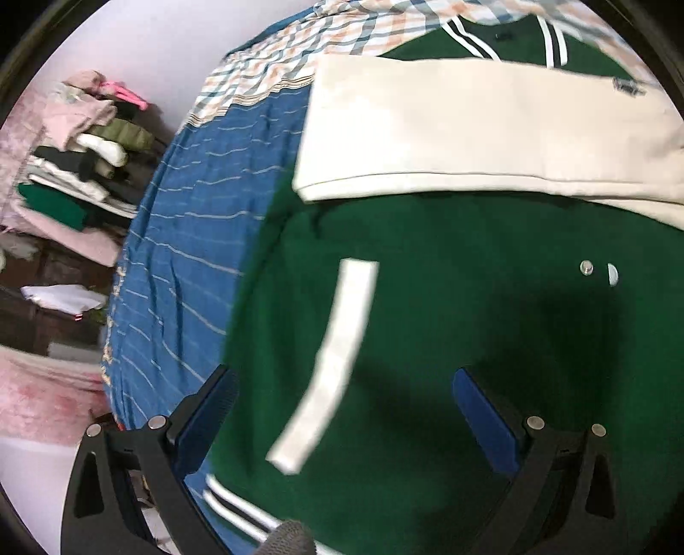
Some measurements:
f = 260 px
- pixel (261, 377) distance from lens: 185 millimeters
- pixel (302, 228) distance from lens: 209 millimeters
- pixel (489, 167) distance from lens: 140 millimeters
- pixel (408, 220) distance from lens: 162 millimeters
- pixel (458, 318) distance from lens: 129 millimeters
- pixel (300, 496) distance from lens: 135 millimeters
